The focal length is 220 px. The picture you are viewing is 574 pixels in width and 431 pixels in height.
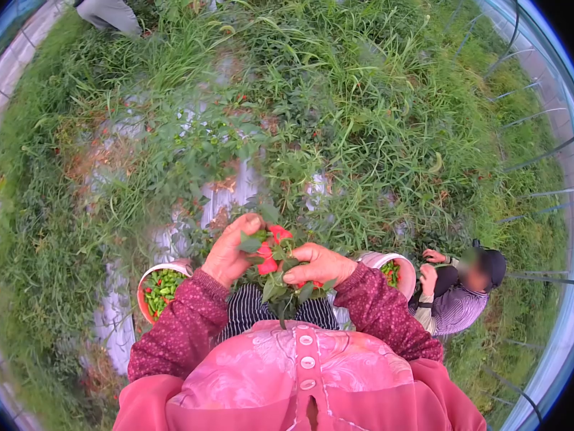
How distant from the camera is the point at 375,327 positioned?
30.1 centimetres

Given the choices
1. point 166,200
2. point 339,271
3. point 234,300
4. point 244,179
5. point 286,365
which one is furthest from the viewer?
point 244,179

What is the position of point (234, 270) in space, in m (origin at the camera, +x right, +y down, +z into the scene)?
(-0.087, 0.091, 0.352)

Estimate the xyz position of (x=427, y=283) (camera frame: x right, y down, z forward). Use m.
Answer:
(0.683, 0.319, 0.872)

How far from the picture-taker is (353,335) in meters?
0.239

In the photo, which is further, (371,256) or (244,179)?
(244,179)

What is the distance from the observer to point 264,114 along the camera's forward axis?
119.5cm

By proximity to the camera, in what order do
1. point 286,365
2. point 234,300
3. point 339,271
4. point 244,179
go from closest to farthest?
point 286,365, point 339,271, point 234,300, point 244,179

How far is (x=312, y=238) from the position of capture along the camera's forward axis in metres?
1.008

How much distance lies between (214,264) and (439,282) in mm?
1401

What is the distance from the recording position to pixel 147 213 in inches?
43.24

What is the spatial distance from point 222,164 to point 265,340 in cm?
113.8

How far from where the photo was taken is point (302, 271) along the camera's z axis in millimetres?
305

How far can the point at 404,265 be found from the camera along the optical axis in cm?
105.9

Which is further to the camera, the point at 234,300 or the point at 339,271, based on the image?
the point at 234,300

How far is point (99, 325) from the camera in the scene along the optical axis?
93.3 centimetres

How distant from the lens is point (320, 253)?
327 mm

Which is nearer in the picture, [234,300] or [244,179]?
[234,300]

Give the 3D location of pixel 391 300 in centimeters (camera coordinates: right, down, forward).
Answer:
(17.0, 13.5, 31.0)

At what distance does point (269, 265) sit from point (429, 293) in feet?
3.208

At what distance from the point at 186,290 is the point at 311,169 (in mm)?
682

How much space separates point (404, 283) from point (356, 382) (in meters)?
1.105

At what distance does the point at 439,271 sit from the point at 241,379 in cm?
139.2
